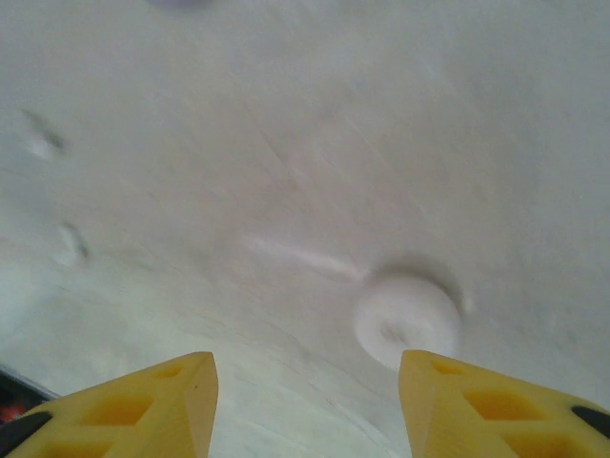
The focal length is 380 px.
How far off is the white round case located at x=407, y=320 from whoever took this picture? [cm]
16.5 centimetres
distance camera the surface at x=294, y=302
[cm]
21.5 centimetres
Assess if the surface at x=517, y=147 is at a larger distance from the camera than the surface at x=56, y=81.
No
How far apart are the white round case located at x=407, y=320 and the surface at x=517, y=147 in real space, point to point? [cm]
8.3 centimetres
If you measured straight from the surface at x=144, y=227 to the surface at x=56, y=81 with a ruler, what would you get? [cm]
10.2 centimetres
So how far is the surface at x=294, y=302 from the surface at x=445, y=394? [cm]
15.1 centimetres
